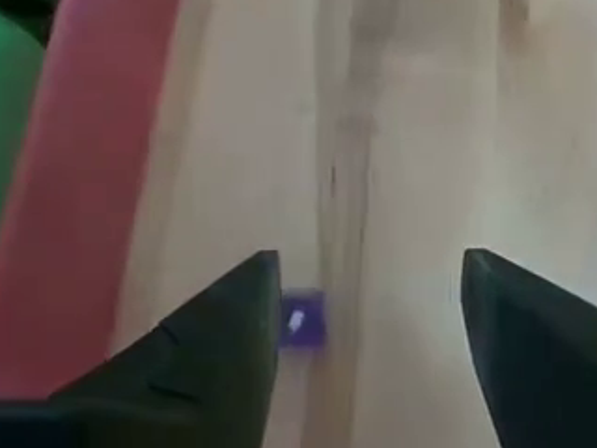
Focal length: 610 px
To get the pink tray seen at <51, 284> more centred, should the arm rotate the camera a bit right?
no
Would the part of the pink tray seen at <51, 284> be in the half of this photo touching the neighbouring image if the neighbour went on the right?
no
